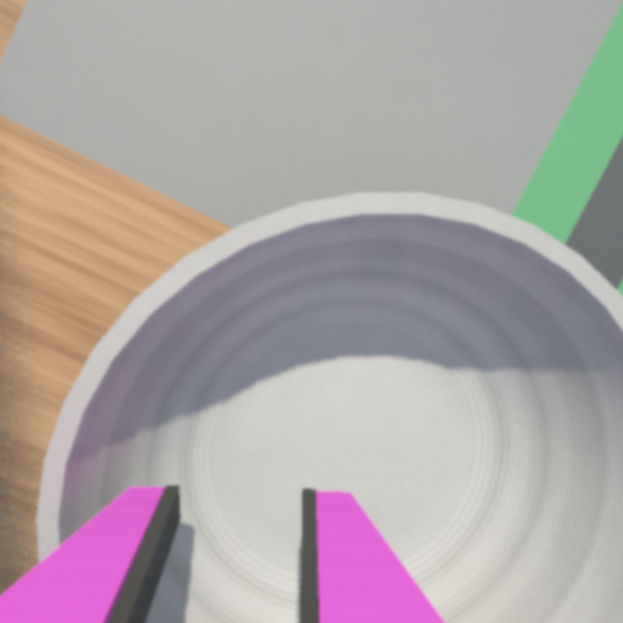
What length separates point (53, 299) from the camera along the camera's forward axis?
107 millimetres

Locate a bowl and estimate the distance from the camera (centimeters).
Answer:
(394, 408), 11.7 centimeters

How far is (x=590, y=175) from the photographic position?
119mm

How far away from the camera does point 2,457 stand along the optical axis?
4.36 inches

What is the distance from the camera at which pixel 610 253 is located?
12.3 cm

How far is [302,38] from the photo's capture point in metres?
0.10

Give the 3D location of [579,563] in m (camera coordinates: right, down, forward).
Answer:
(0.050, 0.046, 0.111)

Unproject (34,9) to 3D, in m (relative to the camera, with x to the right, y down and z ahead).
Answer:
(-0.049, -0.053, 0.097)

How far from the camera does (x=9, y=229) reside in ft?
0.34

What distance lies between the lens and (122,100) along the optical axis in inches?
4.01

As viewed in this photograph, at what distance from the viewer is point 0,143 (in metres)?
0.10
